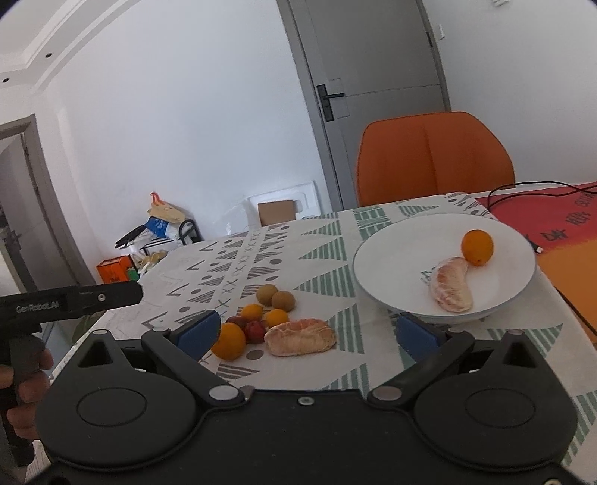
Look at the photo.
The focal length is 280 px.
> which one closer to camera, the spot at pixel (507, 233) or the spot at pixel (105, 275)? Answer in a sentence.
The spot at pixel (507, 233) is in front.
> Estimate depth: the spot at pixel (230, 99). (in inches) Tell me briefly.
Somewhere near 60.9 inches.
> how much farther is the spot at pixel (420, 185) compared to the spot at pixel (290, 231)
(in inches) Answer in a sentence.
The gap is 7.8 inches.
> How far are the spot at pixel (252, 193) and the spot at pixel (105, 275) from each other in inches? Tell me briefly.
Around 67.6 inches, point to point.
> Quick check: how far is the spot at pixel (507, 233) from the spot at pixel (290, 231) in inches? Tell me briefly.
About 14.9 inches, straight-line.
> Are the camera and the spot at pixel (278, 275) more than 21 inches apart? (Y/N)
N
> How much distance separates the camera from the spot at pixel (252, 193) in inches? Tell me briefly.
71.4 inches or so.
